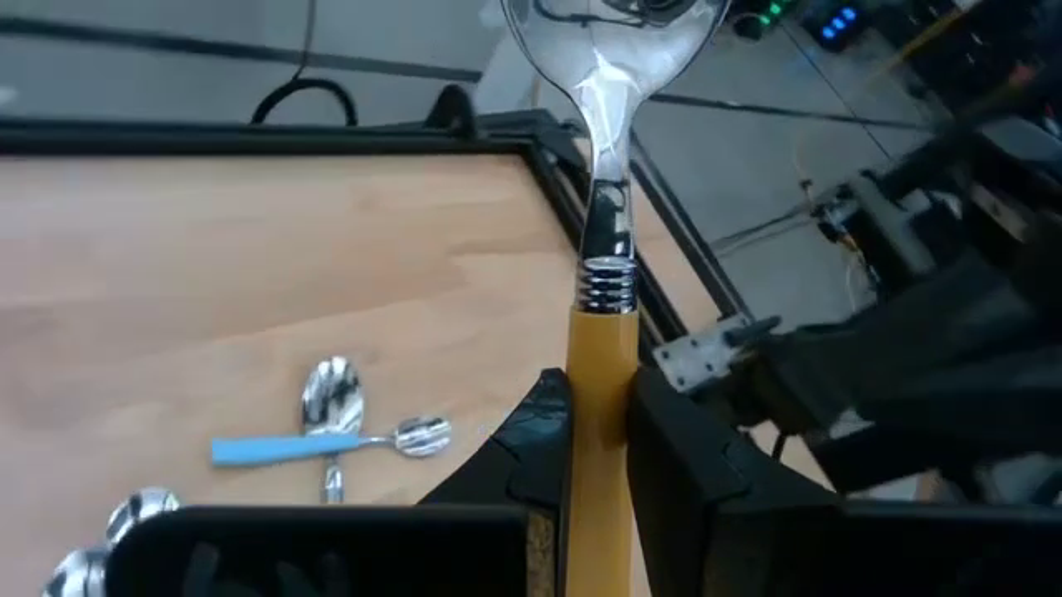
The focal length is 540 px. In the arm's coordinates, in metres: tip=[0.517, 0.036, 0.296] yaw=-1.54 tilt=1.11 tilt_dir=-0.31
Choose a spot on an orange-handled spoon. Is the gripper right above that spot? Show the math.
Orange-handled spoon: pixel (601, 249)
Where the gripper would land: (585, 396)
Error right in the image ≈ -0.015 m (measured parallel to the ground, though from here the point appears right of the landing spot)
Error up in the image ≈ 0.013 m
Image right, in the arm's axes = (cos(yaw), sin(yaw)) = (cos(-1.54), sin(-1.54)) = (0.031, -1.000)
Image up, in the arm's axes = (-sin(yaw), cos(yaw)) = (1.000, 0.031)
Move = error right × image right + error up × image up = -0.015 × (0.031, -1.000) + 0.013 × (1.000, 0.031) = (0.013, 0.015) m
New position = tip + move = (0.517, 0.036) + (0.013, 0.015) = (0.530, 0.051) m
Length of the move = √(0.013² + 0.015²) = 0.01985 m
Lined up (within 0.02 m)? 0.01985 < 0.02, so yes
